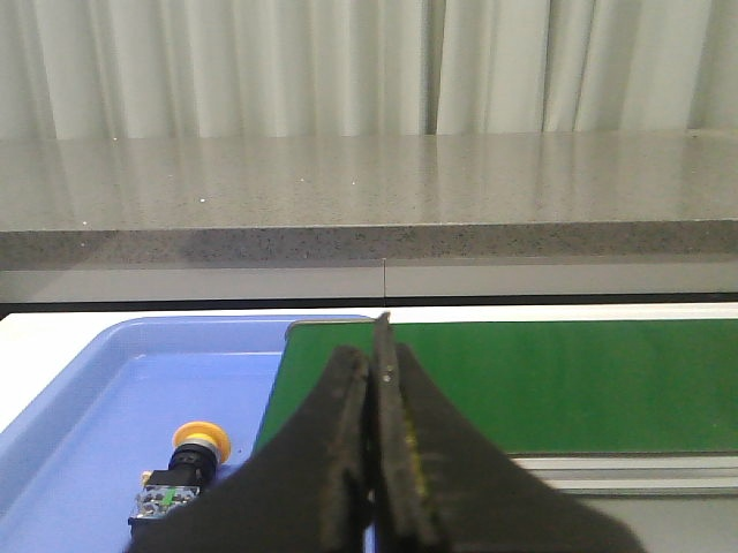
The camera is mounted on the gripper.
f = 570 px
### How far is the point at <513, 61> from where the picture was taken, in mm? No need to be exact.
987 millimeters.

### From this vantage point, how far off is the point at <707, 437>, in mm? No need to be exact.
305 millimeters.

### Estimate the extra distance from the camera to the point at <702, 289> compared with the point at <432, 479>. (in mm) No need to be exact.
525 millimeters.

### The point at <587, 40>: how much farther than the point at <516, 475>, in mm? No need to be exact.
909 millimeters.

